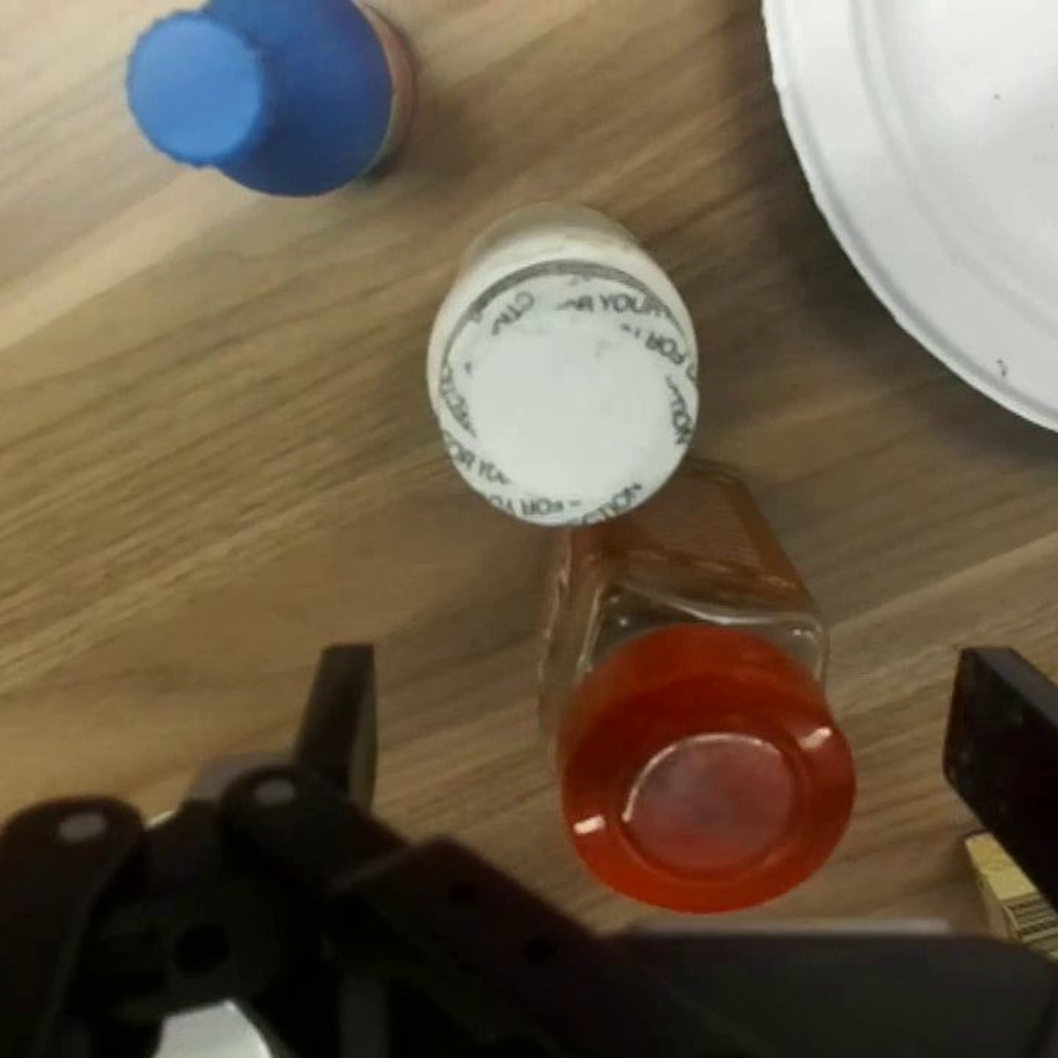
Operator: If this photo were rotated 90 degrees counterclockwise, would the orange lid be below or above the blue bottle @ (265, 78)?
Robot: above
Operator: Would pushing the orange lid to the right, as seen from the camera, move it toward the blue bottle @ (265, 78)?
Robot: no
